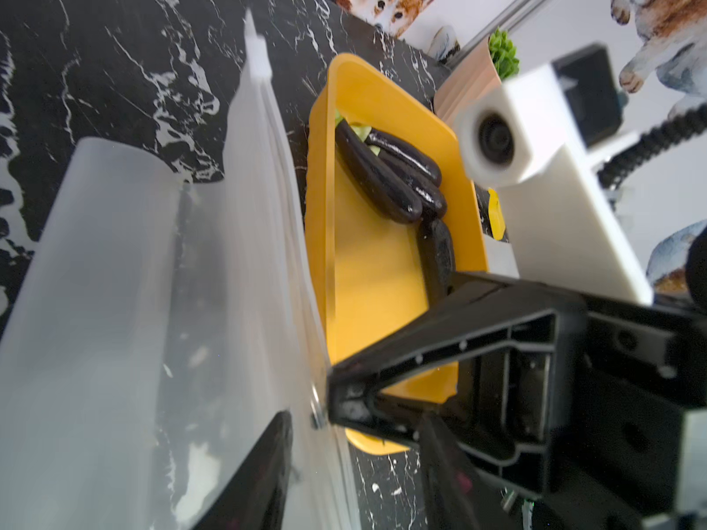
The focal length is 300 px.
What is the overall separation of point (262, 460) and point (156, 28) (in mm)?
330

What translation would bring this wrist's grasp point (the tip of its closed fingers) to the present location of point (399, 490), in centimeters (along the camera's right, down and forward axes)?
(4.4, 16.1, 20.2)

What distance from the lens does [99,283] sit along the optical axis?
0.191m

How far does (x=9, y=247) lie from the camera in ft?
0.556

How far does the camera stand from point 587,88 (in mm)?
83

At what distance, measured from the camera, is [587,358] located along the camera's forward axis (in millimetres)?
96

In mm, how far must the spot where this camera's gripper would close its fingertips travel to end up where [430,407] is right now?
39

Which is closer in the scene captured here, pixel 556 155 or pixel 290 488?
pixel 556 155

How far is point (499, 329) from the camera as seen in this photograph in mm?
99

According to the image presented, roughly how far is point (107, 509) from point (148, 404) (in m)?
0.050

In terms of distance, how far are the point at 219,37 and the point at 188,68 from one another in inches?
2.21

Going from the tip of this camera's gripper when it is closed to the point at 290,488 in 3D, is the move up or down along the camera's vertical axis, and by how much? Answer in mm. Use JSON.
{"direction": "down", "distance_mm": 27}

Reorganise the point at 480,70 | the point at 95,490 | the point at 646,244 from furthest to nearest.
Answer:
the point at 646,244 > the point at 480,70 > the point at 95,490

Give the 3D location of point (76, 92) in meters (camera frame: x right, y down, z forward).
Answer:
(-0.193, -0.113, 0.206)

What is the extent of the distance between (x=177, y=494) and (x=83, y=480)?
1.99 inches

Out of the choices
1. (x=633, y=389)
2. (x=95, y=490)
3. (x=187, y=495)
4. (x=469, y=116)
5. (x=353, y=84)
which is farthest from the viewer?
(x=353, y=84)

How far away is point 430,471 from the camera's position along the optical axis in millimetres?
83

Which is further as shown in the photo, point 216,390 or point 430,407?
point 216,390

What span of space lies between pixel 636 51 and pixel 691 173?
0.208 meters

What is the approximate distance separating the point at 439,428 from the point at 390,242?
298mm

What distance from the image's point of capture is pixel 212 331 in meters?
0.225

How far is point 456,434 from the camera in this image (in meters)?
0.107

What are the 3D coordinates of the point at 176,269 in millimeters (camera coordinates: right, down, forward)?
(-130, 3, 220)

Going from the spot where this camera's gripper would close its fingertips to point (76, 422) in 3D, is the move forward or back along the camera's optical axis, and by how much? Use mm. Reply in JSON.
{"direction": "forward", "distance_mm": 74}

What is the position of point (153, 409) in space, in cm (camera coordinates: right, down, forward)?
(-12.8, 8.7, 19.4)

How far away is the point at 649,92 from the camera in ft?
1.559

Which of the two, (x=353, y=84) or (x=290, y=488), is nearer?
(x=290, y=488)
